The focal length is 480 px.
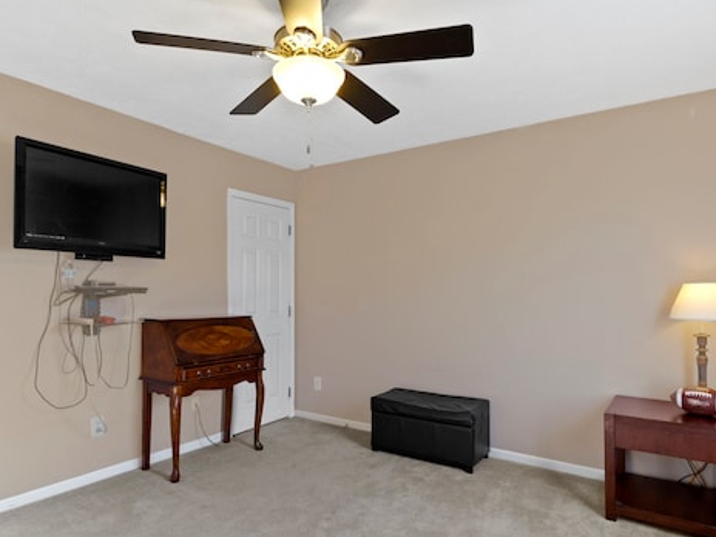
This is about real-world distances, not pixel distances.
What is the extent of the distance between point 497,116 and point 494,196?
22.7 inches

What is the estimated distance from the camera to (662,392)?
2.86 meters

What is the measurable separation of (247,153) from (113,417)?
2283 millimetres

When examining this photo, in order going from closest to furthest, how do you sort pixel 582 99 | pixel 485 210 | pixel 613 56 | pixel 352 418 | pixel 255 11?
pixel 255 11, pixel 613 56, pixel 582 99, pixel 485 210, pixel 352 418

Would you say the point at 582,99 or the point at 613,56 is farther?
the point at 582,99

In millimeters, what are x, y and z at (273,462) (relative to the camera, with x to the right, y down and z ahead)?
(-592, 1370, 3330)

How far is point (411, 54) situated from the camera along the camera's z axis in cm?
182

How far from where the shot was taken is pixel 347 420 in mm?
4213

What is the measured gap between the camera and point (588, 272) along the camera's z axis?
314 centimetres

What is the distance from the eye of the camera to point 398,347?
13.0 ft

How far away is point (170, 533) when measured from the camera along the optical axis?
2358 mm

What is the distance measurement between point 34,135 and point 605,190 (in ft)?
11.5

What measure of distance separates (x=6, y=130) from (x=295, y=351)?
110 inches

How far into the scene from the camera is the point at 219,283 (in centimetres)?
385

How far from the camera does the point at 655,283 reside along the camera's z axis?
9.59 ft

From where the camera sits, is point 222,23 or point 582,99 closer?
point 222,23

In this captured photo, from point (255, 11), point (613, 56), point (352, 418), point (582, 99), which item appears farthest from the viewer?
point (352, 418)

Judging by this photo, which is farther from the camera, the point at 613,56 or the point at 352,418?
the point at 352,418

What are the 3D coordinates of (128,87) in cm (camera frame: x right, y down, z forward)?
(-133, -105, 281)

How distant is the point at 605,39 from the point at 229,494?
3.14 metres

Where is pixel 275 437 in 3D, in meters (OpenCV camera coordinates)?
(-0.67, 1.39, 3.87)

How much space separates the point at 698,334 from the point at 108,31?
3465mm

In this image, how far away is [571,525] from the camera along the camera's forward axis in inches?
96.4
